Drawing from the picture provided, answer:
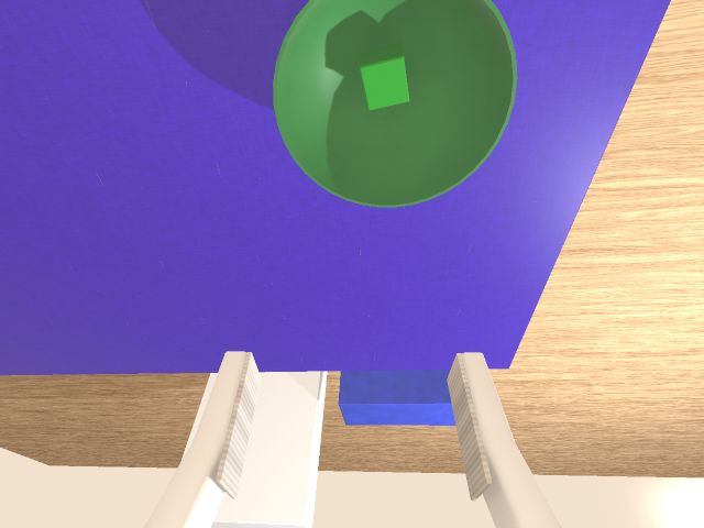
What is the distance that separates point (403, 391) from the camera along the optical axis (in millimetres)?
1642

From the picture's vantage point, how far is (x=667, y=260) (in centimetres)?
145.6

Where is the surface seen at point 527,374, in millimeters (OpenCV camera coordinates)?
(1101, 694, 2224)

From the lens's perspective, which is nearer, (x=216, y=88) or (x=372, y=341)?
(x=216, y=88)

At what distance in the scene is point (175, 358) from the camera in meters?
0.787

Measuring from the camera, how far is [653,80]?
968 millimetres

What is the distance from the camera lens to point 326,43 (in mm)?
309

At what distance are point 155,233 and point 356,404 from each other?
1.345 metres

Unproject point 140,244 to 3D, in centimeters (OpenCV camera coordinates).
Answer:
(-31.6, -2.9, 52.9)

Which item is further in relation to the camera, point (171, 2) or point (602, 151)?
point (602, 151)

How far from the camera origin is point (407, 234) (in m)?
0.492

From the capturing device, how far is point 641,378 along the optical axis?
2.203 meters

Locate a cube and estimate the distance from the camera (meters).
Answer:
(384, 76), 0.305 meters

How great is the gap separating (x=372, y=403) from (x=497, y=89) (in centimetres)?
153.6

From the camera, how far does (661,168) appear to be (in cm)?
115.8

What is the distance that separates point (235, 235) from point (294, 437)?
160.4 centimetres

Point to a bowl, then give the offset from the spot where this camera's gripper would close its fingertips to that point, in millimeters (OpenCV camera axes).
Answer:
[404,136], offset (55, -173, 245)

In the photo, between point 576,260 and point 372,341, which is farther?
point 576,260

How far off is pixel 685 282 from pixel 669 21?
117.2cm
